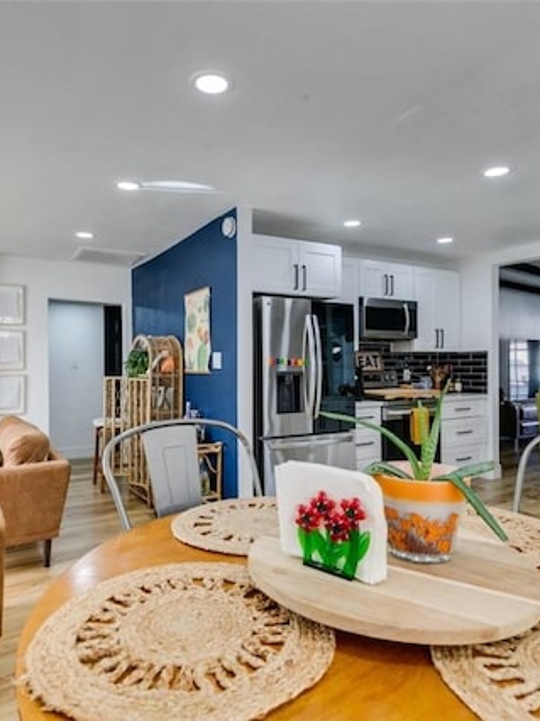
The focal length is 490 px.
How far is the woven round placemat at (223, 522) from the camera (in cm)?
140.9
